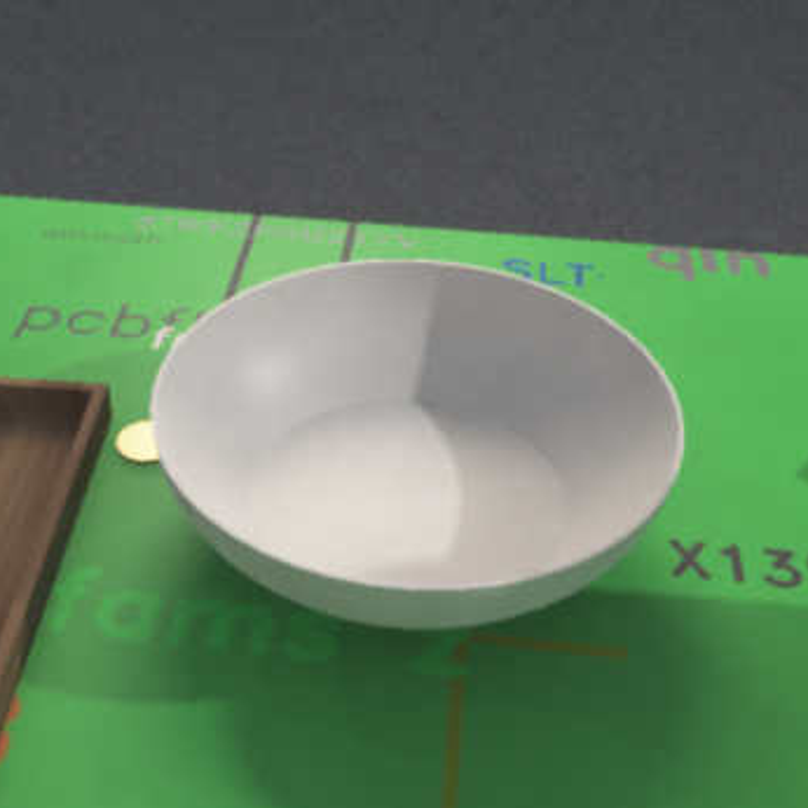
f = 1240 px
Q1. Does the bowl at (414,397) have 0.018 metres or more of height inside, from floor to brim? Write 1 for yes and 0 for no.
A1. 1

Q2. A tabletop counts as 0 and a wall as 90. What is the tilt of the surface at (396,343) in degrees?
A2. 49°.

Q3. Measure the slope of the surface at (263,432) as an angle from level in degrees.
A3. 37°.

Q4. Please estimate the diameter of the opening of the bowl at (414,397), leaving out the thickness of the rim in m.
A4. 0.146 metres.

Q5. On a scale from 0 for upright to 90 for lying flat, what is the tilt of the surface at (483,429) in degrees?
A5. 89°.

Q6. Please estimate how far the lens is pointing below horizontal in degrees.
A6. 38°.

